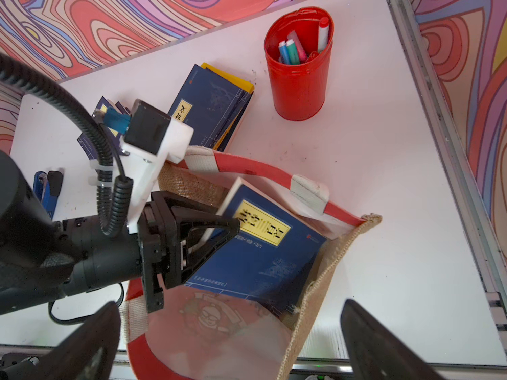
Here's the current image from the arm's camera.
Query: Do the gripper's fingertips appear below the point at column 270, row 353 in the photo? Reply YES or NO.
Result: NO.
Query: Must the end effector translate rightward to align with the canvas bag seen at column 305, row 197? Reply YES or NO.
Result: YES.
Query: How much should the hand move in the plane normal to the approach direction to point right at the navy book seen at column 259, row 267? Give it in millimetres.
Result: 37 mm to the right, then 152 mm down.
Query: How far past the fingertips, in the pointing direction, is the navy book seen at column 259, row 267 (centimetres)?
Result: 17.3 cm.
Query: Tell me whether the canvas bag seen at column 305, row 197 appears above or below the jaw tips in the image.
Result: Above.
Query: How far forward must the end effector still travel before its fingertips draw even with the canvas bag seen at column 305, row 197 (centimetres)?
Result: 15.2 cm.
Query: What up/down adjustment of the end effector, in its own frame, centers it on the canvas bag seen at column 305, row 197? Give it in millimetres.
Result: 34 mm down.
